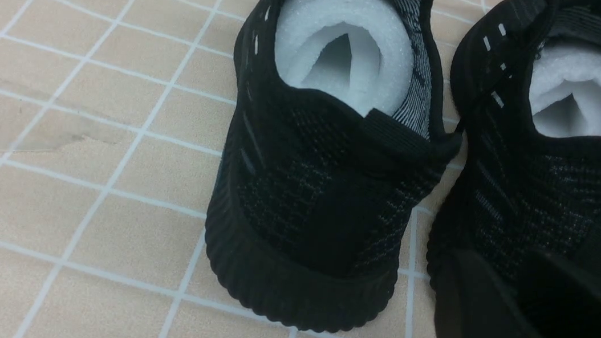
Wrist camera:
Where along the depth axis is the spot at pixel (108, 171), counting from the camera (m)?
0.243 meters
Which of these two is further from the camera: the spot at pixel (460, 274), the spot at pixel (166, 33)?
the spot at pixel (166, 33)
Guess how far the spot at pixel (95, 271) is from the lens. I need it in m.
0.209 meters
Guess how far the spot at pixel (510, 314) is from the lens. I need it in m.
0.091 meters
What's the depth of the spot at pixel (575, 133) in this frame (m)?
0.259 meters
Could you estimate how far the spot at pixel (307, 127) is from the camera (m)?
0.163 meters
